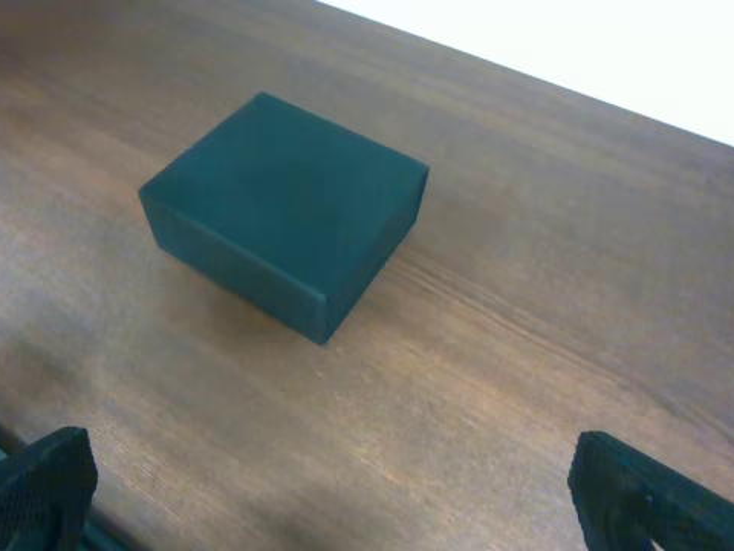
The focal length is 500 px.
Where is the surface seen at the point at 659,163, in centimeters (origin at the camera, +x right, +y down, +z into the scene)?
(36.3, -14.0, 64.0)

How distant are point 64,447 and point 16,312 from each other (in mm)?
456

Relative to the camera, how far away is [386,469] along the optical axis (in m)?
0.40

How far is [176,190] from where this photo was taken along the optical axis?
1.425ft

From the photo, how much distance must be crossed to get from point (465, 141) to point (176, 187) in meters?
0.37

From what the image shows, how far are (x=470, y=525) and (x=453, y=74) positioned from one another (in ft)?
1.92

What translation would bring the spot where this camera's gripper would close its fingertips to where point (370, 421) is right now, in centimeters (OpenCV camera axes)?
(0.9, 8.8, 32.3)

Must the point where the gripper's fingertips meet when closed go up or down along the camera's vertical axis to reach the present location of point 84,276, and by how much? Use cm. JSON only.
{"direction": "up", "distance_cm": 3.4}

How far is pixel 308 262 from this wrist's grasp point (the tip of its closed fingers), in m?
0.31

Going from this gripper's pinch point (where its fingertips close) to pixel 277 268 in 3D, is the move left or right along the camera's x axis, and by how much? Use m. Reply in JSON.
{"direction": "left", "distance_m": 0.066}

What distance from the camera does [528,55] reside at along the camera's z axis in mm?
715

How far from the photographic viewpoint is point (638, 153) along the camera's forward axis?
25.47 inches

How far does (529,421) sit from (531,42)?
0.53 m

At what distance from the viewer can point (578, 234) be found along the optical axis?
55.9cm

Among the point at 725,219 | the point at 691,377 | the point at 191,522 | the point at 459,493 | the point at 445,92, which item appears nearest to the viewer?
the point at 191,522

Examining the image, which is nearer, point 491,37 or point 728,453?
point 728,453

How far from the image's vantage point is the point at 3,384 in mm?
404

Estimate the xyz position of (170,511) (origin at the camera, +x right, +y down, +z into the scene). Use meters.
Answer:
(-0.149, 0.179, 0.364)

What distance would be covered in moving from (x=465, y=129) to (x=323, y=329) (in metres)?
0.36

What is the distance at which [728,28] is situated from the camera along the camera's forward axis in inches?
23.19

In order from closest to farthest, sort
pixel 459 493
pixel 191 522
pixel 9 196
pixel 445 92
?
pixel 191 522 → pixel 459 493 → pixel 9 196 → pixel 445 92

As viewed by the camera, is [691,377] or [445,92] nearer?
[691,377]

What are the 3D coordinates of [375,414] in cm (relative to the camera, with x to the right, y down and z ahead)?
(0.6, 11.7, 42.1)

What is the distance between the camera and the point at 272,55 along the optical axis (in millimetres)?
710

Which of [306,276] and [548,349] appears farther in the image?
[548,349]

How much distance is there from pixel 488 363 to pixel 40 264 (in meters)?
0.45

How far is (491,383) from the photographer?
1.472ft
